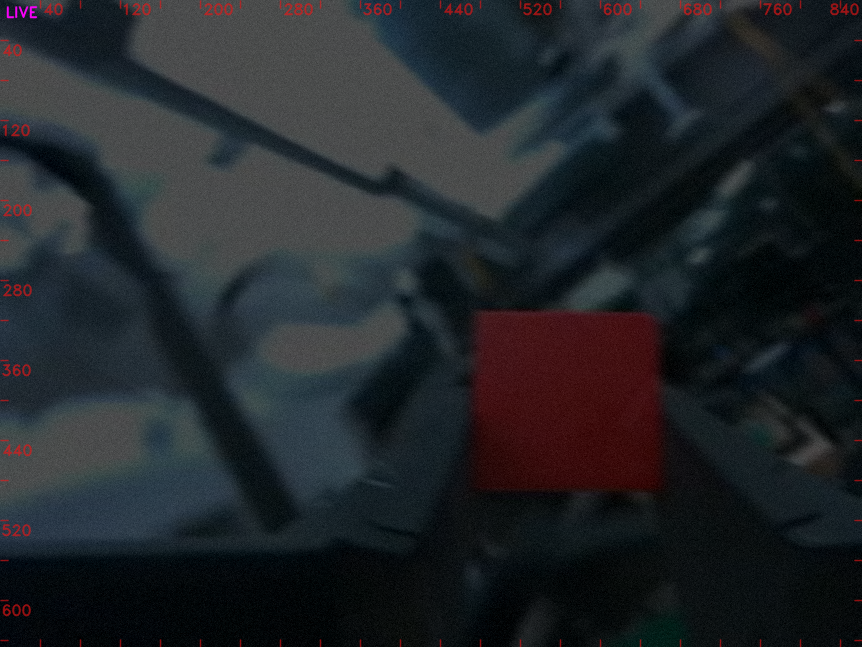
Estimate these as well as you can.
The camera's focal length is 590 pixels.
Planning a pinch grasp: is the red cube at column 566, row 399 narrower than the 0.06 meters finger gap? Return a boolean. True
